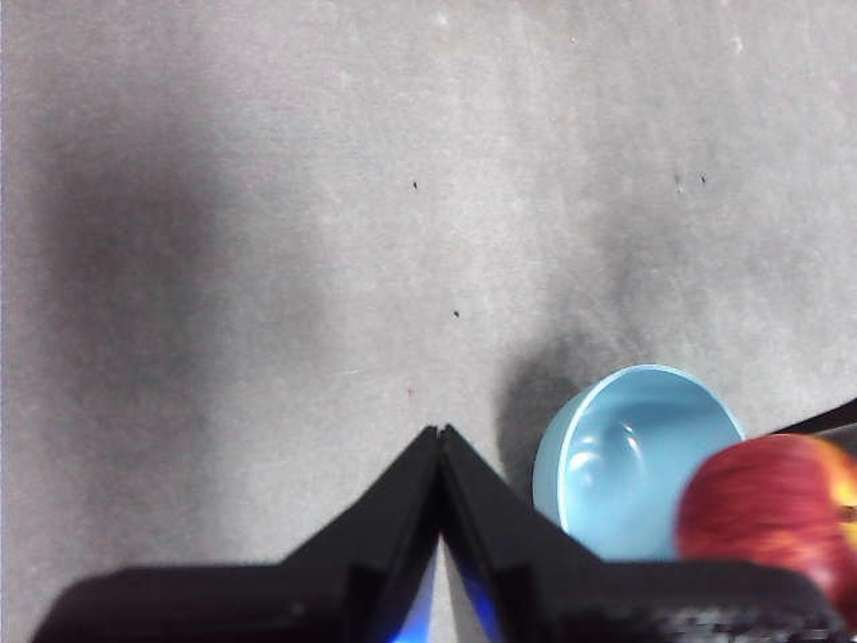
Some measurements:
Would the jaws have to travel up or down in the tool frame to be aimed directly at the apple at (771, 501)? down
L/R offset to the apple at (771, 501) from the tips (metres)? right 0.100 m
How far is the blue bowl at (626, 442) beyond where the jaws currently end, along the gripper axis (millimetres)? 194 mm
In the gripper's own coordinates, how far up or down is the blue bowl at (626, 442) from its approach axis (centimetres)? down 11.4 cm
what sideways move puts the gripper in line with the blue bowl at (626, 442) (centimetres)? right 10.5 cm
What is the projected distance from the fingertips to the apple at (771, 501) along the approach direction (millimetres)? 50 mm
